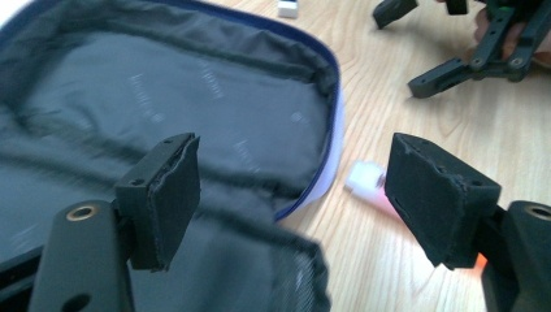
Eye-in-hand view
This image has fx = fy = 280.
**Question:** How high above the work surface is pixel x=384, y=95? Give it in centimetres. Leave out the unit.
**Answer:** 0.0

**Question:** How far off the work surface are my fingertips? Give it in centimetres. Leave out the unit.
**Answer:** 7.4

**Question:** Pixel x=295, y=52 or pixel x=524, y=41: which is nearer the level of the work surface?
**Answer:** pixel x=295, y=52

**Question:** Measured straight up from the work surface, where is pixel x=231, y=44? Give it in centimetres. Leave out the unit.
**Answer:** 1.7

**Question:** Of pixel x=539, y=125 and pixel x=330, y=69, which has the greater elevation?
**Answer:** pixel x=330, y=69

